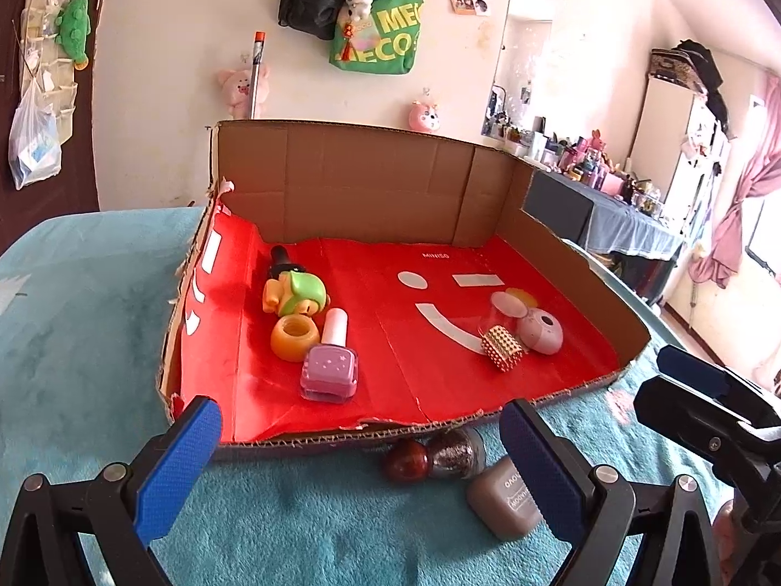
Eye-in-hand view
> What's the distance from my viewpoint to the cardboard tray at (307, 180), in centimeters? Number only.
33.2
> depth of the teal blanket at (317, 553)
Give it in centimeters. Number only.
13.2
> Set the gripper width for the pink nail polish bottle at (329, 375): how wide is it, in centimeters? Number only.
3.2
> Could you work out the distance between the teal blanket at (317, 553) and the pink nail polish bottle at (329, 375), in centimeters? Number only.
10.6
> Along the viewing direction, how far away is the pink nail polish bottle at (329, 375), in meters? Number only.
0.202
